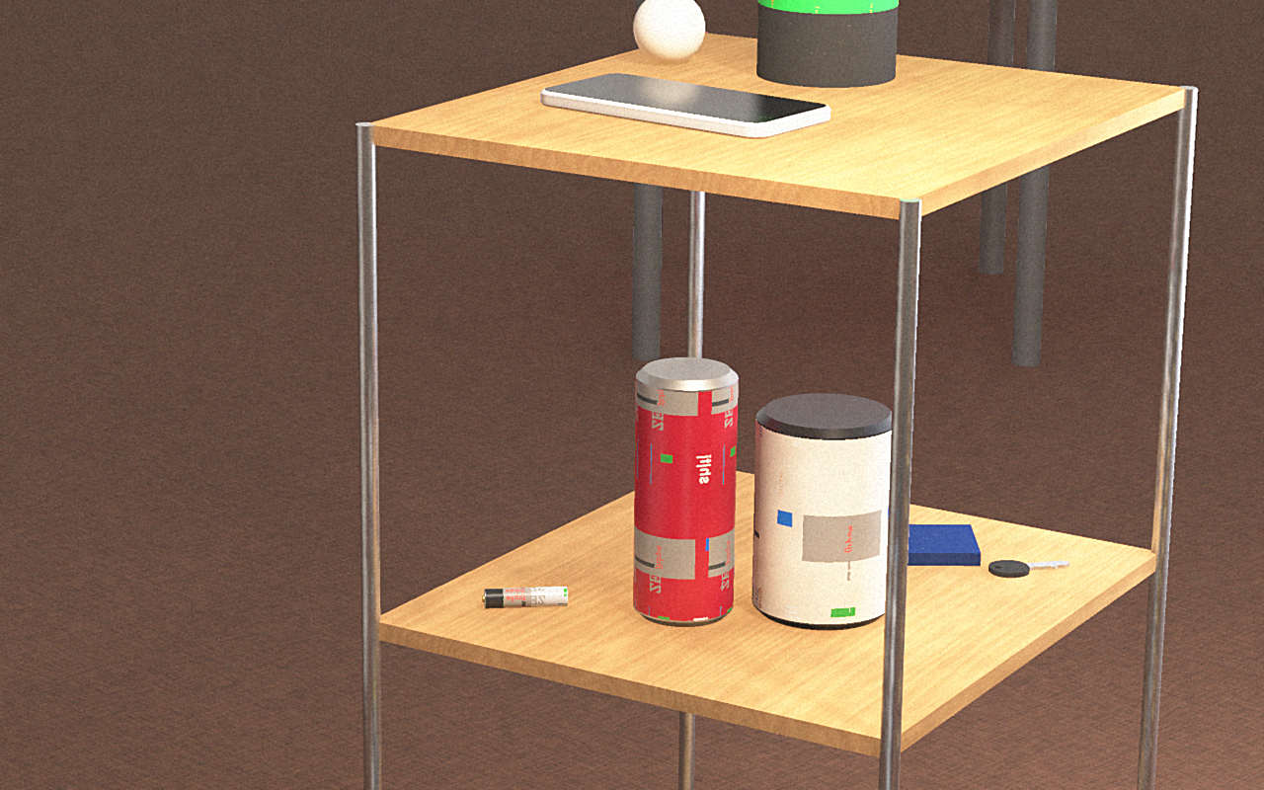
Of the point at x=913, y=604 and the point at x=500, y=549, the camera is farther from the point at x=500, y=549.
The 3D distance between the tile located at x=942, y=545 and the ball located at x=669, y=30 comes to 0.32m.
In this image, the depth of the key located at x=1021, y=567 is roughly 1.78m.
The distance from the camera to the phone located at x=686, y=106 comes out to 1.63m.
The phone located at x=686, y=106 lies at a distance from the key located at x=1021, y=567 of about 0.34m.
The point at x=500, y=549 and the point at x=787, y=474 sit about 1.01m from each other.
